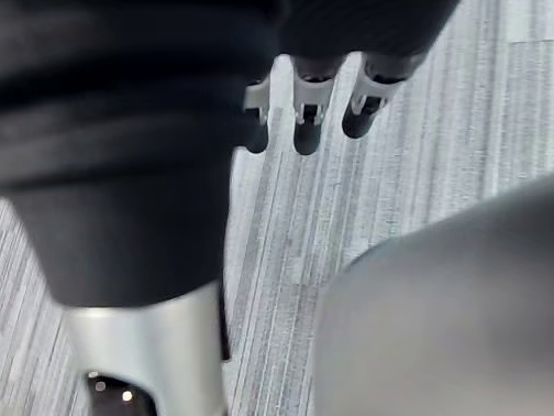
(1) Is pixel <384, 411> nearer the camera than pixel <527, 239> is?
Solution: No.
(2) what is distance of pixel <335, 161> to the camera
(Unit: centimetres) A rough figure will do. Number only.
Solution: 69
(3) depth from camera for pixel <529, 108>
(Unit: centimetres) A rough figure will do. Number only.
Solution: 60
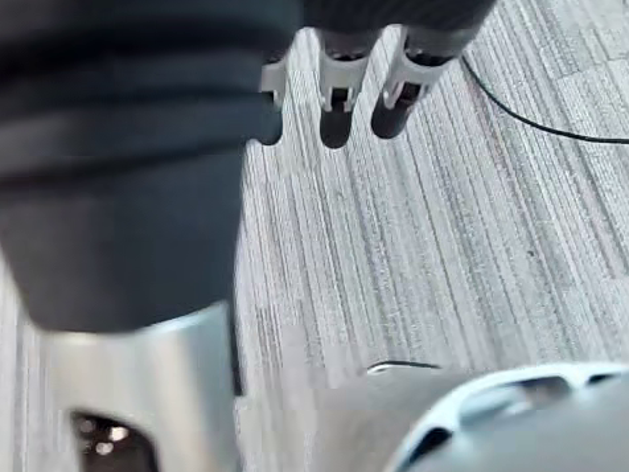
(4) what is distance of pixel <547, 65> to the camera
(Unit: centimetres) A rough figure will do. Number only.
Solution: 65
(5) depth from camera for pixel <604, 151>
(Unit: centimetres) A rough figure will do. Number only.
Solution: 58
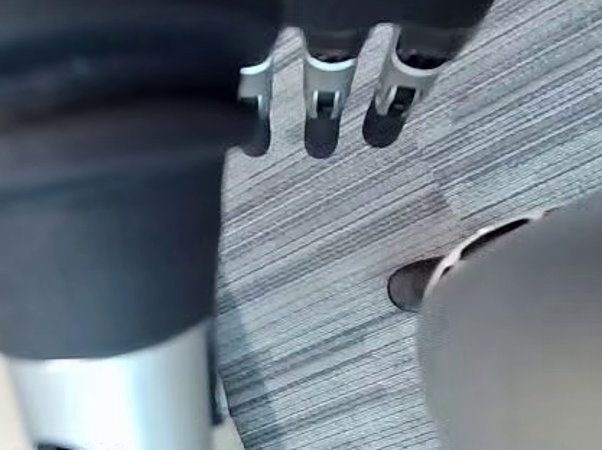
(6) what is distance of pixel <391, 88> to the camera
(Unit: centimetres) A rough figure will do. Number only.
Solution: 13
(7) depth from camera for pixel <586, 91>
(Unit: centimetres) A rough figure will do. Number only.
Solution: 60
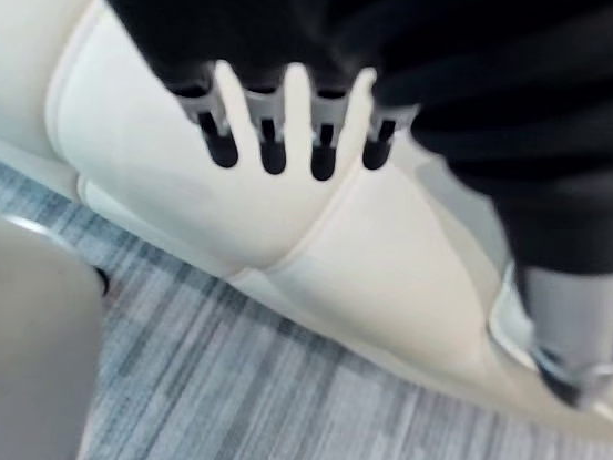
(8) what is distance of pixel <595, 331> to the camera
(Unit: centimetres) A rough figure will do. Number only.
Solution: 10
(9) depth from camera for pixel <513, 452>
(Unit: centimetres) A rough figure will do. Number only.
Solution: 81
